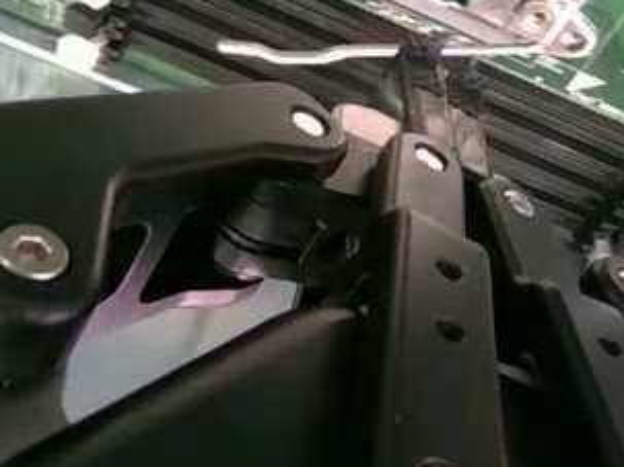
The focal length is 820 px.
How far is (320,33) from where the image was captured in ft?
0.643

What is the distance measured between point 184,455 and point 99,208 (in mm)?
27

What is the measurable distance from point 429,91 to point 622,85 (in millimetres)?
72

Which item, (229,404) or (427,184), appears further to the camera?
(427,184)

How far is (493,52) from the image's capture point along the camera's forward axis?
18.9 centimetres

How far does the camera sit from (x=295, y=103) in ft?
0.373

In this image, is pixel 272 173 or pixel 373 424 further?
pixel 272 173

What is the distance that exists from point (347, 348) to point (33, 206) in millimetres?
33

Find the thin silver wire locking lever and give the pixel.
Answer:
[312,54]

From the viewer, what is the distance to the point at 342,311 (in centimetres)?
9.0

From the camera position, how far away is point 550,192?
21.7cm

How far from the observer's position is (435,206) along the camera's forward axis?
0.107 metres

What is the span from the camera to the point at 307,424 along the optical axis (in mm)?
75

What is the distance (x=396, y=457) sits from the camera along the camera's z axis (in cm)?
6.5

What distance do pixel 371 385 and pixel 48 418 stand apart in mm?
28

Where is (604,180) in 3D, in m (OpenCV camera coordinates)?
(0.076, -0.014, 0.209)

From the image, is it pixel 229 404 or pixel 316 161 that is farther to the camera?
pixel 316 161

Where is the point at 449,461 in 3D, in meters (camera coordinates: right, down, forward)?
(0.011, 0.018, 0.067)
